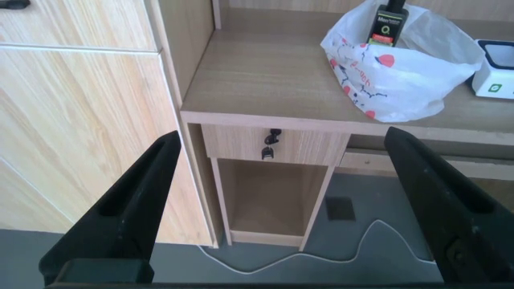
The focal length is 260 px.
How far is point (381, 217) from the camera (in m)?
1.105
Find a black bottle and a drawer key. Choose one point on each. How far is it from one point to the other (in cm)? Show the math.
Black bottle: at (391, 15), depth ≈ 53.8 cm
Drawer key: at (267, 152), depth ≈ 53.0 cm
Gap across the image ≈ 38.6 cm
Depth gap = 53.8 − 53.0 = 0.8 cm
Total distance = √(gap across the image² + depth gap²) = √(38.6² + 0.8²) = 38.6 cm
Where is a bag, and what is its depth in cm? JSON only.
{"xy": [397, 79], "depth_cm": 42.0}
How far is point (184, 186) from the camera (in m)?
0.674
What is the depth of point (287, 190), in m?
1.050
